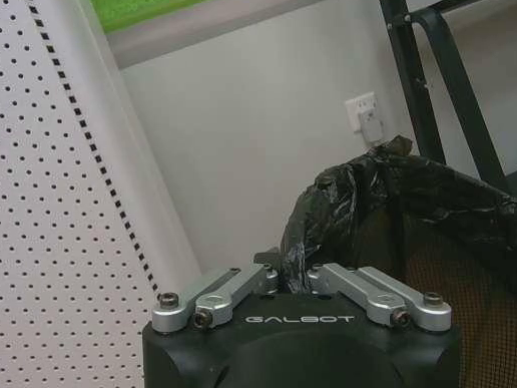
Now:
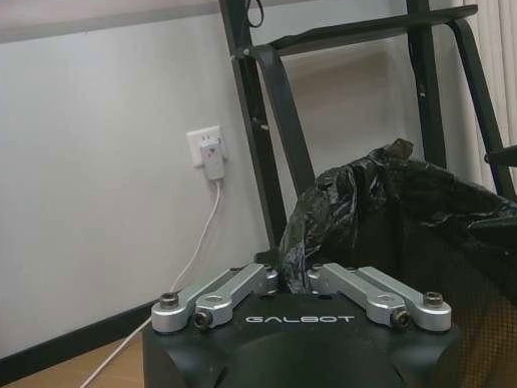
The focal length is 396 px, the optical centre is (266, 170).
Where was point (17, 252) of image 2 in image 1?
[218, 213]
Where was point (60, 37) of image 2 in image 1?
[237, 31]
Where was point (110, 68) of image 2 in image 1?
[278, 52]
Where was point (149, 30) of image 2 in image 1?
[307, 13]
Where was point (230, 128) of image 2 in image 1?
[383, 93]
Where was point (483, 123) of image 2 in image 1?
out of view
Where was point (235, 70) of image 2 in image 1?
[392, 38]
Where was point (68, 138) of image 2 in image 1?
[249, 116]
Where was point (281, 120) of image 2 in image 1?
[447, 75]
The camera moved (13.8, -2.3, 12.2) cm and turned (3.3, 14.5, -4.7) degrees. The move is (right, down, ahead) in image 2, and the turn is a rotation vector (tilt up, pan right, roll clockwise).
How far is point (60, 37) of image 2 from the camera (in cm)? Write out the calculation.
Same point in image 1: (237, 31)
Lens distortion: small
With the camera's turn undone = (237, 31) rotated by (-3.3, -14.5, 4.7) degrees = (145, 44)
Disparity in x = 145 − 60 = 85 px
Pixels from centre = 145 − 266 = -121 px
Depth = (focal length × move right − pixels from centre × move ahead) ÷ disparity = (396 × 13.8 − (-121) × 12.2) ÷ 85 = (5464.8 − (-1476.2)) ÷ 85 = 6941 ÷ 85 = 81.7 cm
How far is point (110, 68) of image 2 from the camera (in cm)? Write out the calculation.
Same point in image 1: (278, 52)
Lens distortion: small
With the camera's turn undone = (278, 52) rotated by (-3.3, -14.5, 4.7) degrees = (186, 72)
Disparity in x = 186 − 110 = 76 px
Pixels from centre = 186 − 266 = -80 px
Depth = (focal length × move right − pixels from centre × move ahead) ÷ disparity = (396 × 13.8 − (-80) × 12.2) ÷ 76 = (5464.8 − (-976)) ÷ 76 = 6440.8 ÷ 76 = 84.7 cm
